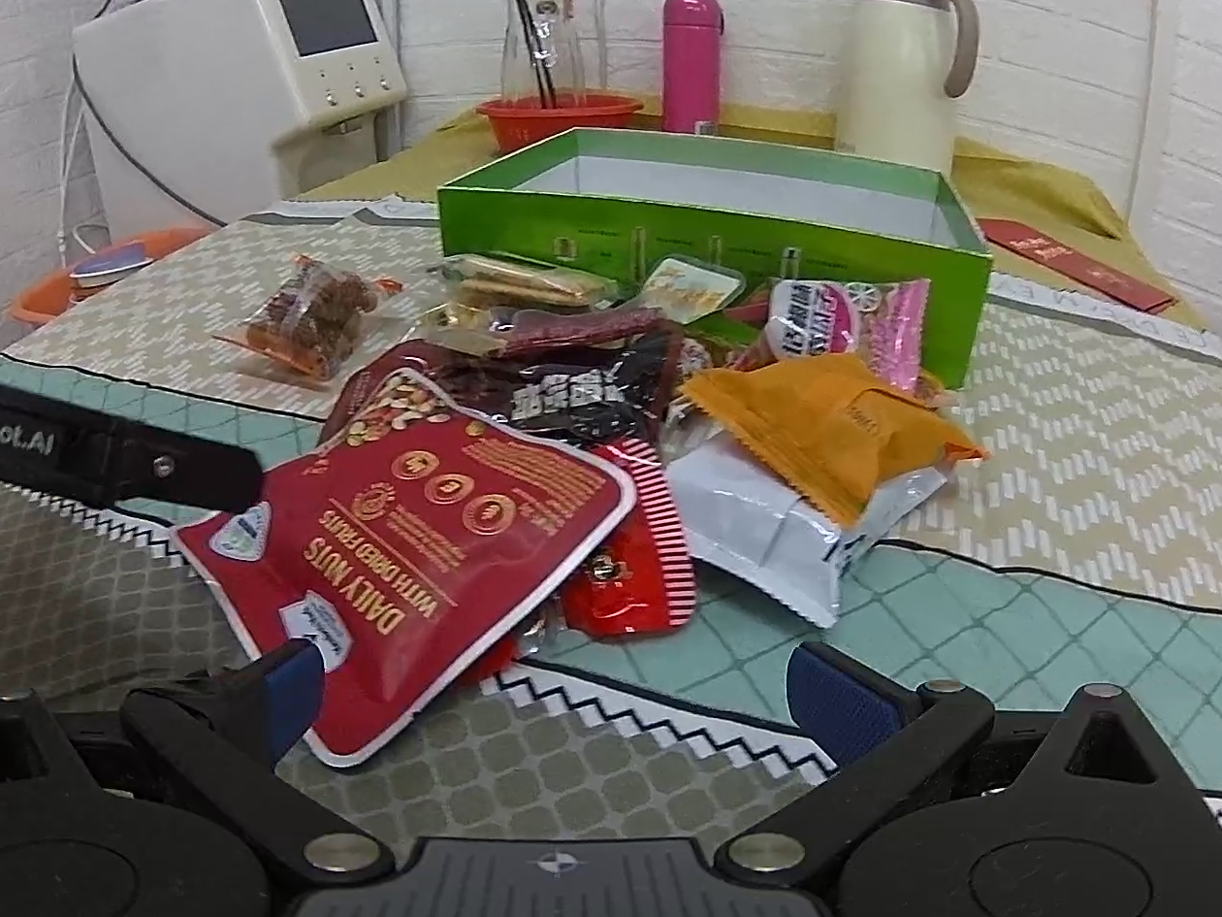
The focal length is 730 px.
To spot the cream thermos jug near the end of an edge-to-edge sweep of the photo, should the sweep begin at the right or left edge?
=> Left
In a horizontally mirrored copy of this shot, the cream thermos jug sits on which side of the red packet at pixel (402,545), right or left?
=> Left
A time-of-flight sensor at the camera times light round trips. Which gives the shorter round trip: the cream thermos jug or the red packet at pixel (402,545)?
=> The red packet
Which side of the pink bottle at pixel (693,19), right or left in the camera view, faces away from the red packet at pixel (402,545)?
=> Right
If someone denied that the red packet at pixel (402,545) is nearer the camera than the pink bottle at pixel (693,19), would they be right or wrong?
=> Wrong
